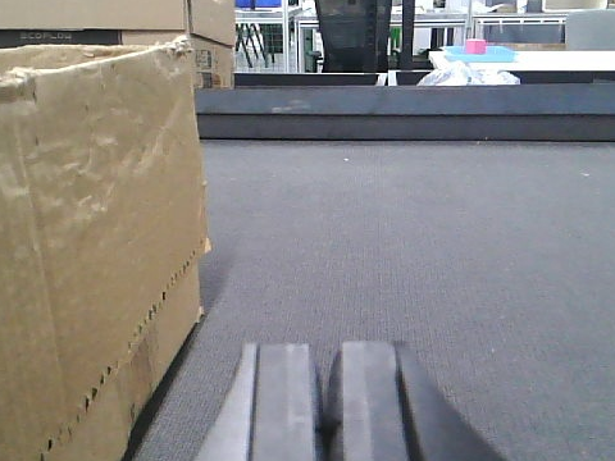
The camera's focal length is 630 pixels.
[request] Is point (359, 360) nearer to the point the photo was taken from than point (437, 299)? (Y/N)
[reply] Y.
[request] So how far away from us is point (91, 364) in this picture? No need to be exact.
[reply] 28 cm.
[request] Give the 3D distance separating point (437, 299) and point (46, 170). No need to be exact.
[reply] 31 cm.
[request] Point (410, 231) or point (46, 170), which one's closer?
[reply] Point (46, 170).
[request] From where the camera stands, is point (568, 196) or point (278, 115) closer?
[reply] Point (568, 196).
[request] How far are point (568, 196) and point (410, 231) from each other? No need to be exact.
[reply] 21 cm.
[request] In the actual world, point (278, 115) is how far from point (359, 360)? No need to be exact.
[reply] 94 cm.
